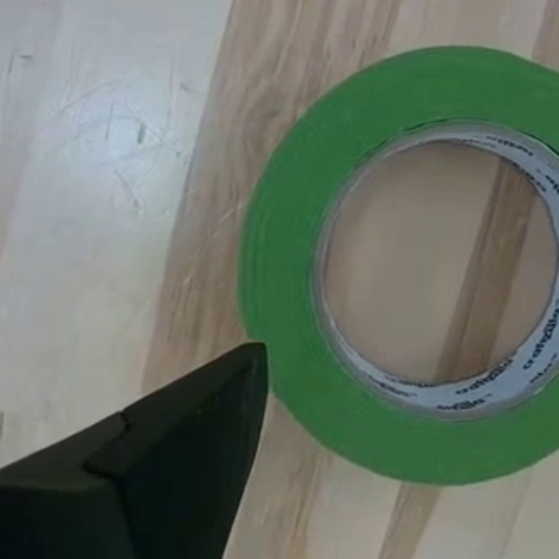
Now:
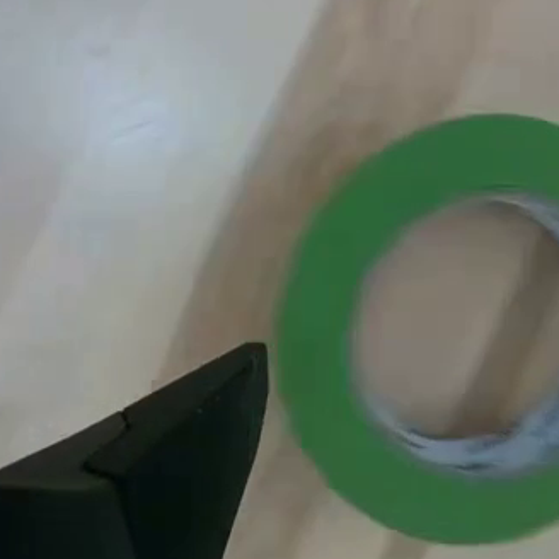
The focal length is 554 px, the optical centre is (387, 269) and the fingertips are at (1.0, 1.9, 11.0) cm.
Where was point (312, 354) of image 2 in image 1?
[287, 319]
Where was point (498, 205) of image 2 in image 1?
[452, 141]
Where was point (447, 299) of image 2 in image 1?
[416, 244]
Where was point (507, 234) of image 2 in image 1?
[470, 167]
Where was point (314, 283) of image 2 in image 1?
[275, 249]
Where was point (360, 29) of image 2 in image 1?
out of view
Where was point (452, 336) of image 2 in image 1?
[426, 281]
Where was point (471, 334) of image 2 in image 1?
[445, 276]
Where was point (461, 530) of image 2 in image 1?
[464, 471]
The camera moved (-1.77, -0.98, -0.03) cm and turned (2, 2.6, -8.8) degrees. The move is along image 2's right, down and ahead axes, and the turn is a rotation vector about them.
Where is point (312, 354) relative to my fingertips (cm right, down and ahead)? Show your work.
Match in image 1: (287, 319)
Lens distortion: small
Corrected for the turn = (287, 319) rotated by (-2, -2.6, 8.8) degrees = (252, 321)
Disparity in x = 252 − 312 = -60 px
Pixels from centre = 252 − 387 = -135 px
Depth = (focal length × move right − pixels from centre × move ahead) ÷ disparity = (554 × (-1.77) − (-135) × (-0.03)) ÷ (-60) = (-980.58 − 4.05) ÷ (-60) = -984.63 ÷ (-60) = 16.4 cm
Right of the camera = (x − centre x) × depth ÷ focal length = (312 − 387) × 16.4 ÷ 554 = -2.2 cm
Down from the camera = (y − centre y) × depth ÷ focal length = (354 − 269) × 16.4 ÷ 554 = 2.5 cm
Offset = (right, down, depth) − fingertips = (-2.2, 2.5, 16.4) − (1.0, 1.9, 11.0) = (-3.2, 0.6, 5.4) cm
Between the fingers? no
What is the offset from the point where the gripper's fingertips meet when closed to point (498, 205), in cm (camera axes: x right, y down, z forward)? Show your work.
Match in image 1: (452, 141)
Lens distortion: small
Corrected for the turn = (452, 141) rotated by (-2, -2.6, 8.8) degrees = (443, 171)
Disparity in x = 443 − 498 = -55 px
Pixels from centre = 443 − 387 = 56 px
Depth = (focal length × move right − pixels from centre × move ahead) ÷ disparity = (554 × (-1.77) − 56 × (-0.03)) ÷ (-55) = (-980.58 − (-1.68)) ÷ (-55) = -978.9 ÷ (-55) = 17.8 cm
Right of the camera = (x − centre x) × depth ÷ focal length = (498 − 387) × 17.8 ÷ 554 = 3.6 cm
Down from the camera = (y − centre y) × depth ÷ focal length = (205 − 269) × 17.8 ÷ 554 = -2.1 cm
Offset = (right, down, depth) − fingertips = (3.6, -2.1, 17.8) − (1.0, 1.9, 11.0) = (2.6, -4.0, 6.8) cm
Between the fingers? no
